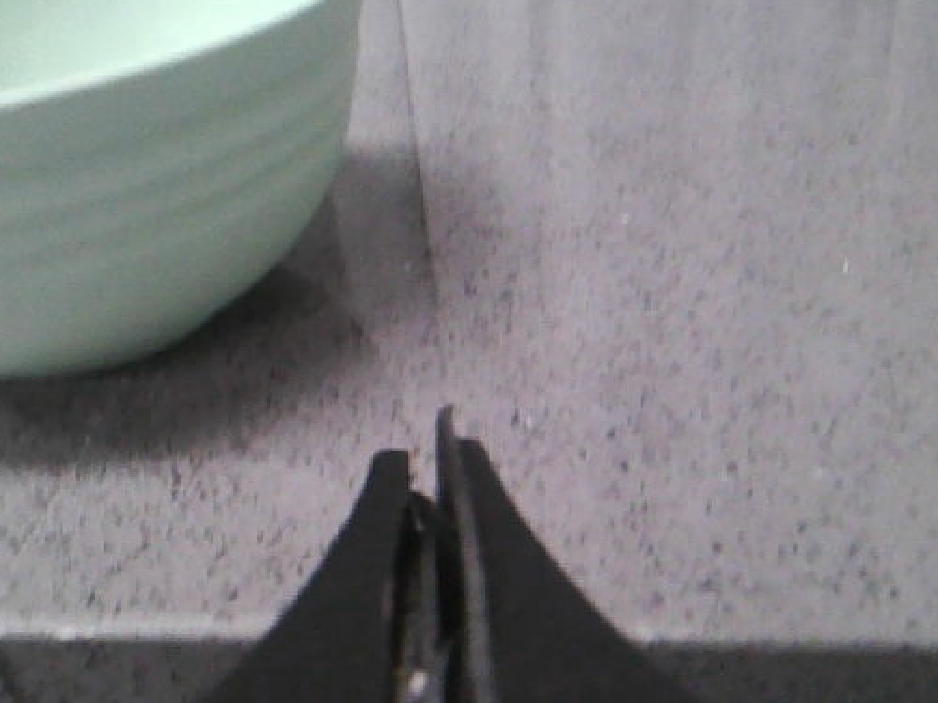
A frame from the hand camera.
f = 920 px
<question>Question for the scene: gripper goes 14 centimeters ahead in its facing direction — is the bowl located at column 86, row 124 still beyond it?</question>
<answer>No.</answer>
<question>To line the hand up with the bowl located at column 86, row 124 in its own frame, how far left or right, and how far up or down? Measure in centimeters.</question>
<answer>6.8 centimeters to the left / 3.3 centimeters up.</answer>
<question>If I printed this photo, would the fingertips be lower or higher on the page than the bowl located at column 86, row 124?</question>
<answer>Lower.</answer>
